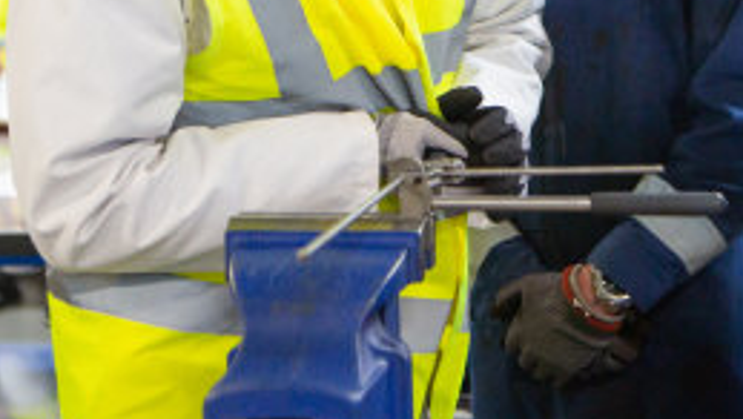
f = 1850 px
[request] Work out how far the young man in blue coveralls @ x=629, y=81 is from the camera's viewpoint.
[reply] roughly 169 centimeters
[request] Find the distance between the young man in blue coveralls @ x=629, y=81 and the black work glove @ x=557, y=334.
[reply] roughly 24 centimeters
